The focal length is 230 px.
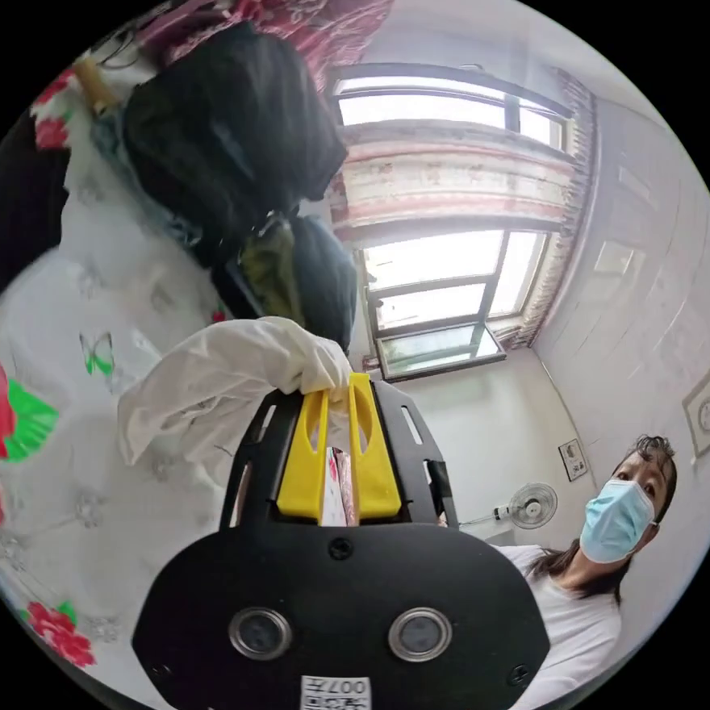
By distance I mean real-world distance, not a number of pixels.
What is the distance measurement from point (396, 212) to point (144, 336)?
1.531m

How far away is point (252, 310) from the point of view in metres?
0.474

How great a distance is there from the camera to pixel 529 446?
6.061 ft

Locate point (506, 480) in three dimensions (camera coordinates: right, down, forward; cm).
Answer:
(151.5, 119.3, 173.2)

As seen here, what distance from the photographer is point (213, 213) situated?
0.308m

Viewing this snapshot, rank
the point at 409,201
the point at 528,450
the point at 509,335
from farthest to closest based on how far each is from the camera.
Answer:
the point at 509,335
the point at 528,450
the point at 409,201

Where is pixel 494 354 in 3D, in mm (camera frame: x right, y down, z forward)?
(1437, -29, 2106)

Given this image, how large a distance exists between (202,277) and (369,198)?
4.168ft

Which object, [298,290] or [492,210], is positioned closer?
[298,290]

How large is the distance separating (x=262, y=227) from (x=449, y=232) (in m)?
1.467

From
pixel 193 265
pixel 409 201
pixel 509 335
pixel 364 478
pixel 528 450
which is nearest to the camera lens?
pixel 364 478

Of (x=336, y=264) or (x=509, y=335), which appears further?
(x=509, y=335)

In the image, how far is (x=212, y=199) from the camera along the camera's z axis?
0.287 meters

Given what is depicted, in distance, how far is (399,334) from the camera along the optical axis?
2.547 meters

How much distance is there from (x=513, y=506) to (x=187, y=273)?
2534 millimetres

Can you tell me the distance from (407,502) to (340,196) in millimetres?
1553

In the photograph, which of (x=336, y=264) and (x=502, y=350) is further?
(x=502, y=350)

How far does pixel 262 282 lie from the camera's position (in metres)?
0.427

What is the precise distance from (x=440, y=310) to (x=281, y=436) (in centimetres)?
257.3

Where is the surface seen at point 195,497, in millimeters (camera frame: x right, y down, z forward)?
(-233, 203, 238)

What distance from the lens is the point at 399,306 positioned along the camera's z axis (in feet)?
7.606

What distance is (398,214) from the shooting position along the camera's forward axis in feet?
4.382

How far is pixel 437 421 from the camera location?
2223 mm
